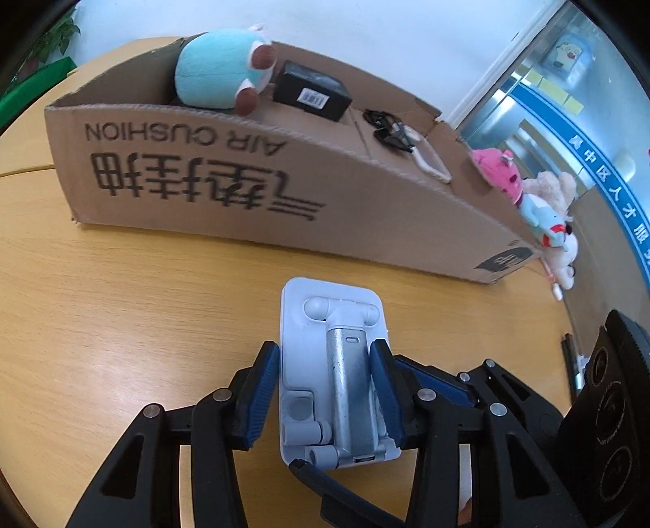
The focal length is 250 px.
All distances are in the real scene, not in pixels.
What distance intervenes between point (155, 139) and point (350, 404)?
14.9cm

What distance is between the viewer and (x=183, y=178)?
0.318 feet

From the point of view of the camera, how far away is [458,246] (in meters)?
0.175

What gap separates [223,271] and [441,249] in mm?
158

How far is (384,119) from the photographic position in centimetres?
34.8

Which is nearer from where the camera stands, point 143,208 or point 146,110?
point 146,110

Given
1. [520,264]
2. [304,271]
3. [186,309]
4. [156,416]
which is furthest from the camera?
[520,264]

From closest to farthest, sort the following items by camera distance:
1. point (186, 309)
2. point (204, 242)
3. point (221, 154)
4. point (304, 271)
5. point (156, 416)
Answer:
1. point (156, 416)
2. point (221, 154)
3. point (186, 309)
4. point (204, 242)
5. point (304, 271)

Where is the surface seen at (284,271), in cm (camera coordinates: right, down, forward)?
(-2.6, -0.7, 16.0)

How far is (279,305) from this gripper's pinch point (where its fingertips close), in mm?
38

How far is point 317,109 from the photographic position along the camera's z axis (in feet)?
0.915

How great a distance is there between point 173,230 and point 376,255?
142 millimetres

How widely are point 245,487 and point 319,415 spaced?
0.188 ft

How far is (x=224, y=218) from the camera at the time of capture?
12.8 centimetres

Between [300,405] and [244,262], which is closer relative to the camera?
[300,405]

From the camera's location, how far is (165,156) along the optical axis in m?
0.083

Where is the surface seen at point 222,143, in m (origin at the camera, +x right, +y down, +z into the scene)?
(-0.042, -0.057, 0.085)

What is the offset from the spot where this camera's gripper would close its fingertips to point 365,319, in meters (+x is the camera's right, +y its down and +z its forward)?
(0.022, -0.015, 0.005)

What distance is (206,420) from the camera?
0.063m

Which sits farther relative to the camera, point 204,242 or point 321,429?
point 204,242

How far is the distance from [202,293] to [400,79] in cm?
103.5

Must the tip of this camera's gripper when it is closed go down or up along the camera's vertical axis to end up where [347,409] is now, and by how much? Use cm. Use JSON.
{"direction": "down", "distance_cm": 2.6}

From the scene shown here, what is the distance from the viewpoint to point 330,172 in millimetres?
107

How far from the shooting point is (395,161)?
12.12 inches

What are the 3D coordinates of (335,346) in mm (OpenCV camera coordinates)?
(5, 32, 123)

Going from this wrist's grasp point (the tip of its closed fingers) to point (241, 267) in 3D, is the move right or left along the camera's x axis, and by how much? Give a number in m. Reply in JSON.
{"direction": "left", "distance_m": 0.051}

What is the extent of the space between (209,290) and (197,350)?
0.117 feet
